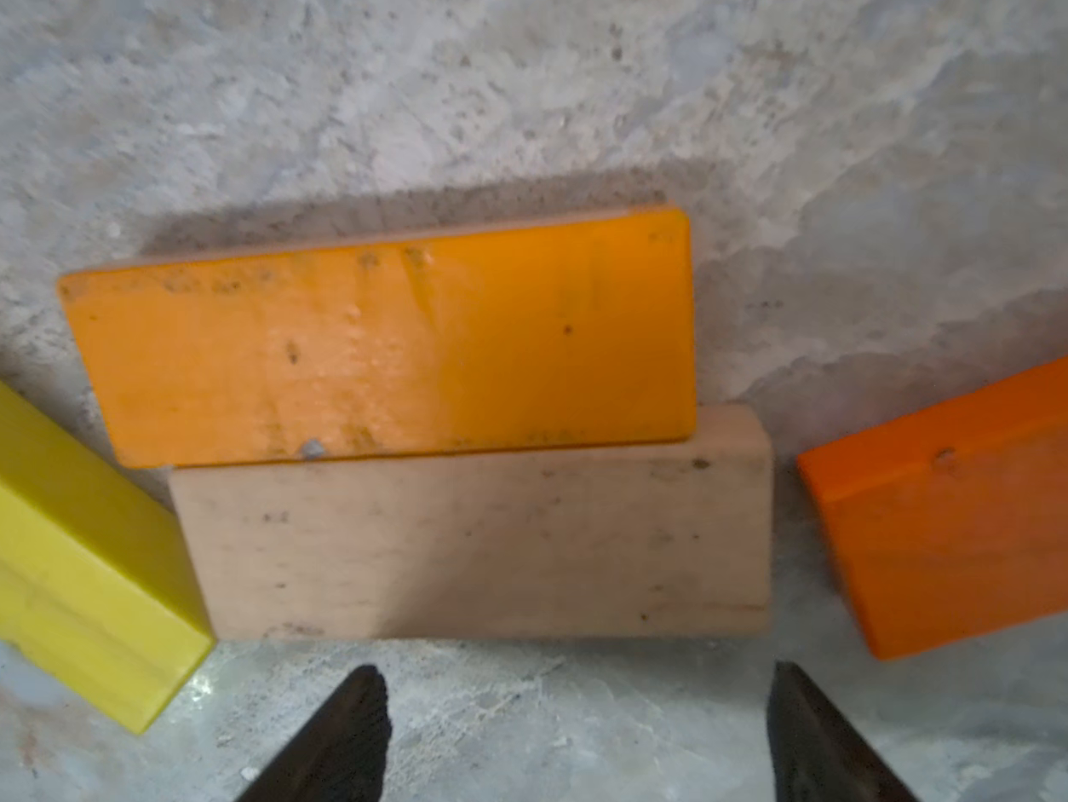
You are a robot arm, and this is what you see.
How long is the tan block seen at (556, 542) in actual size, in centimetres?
8.9 cm
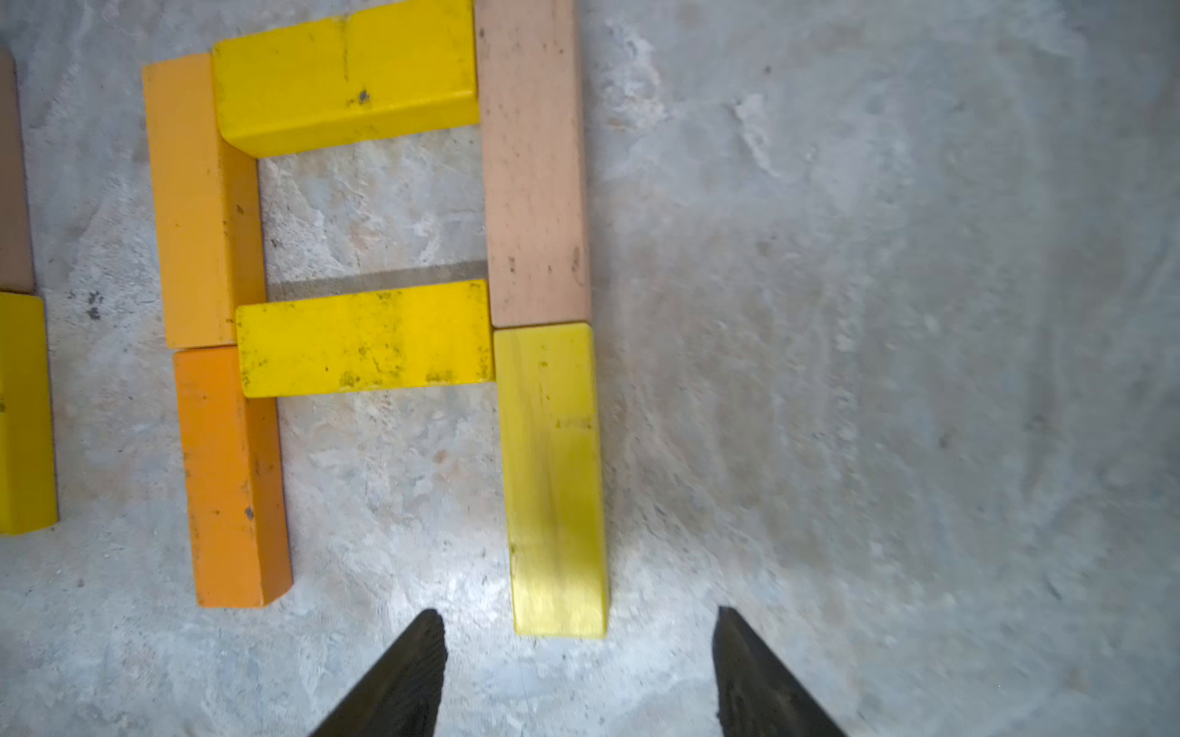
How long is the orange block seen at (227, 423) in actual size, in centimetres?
8.8 cm
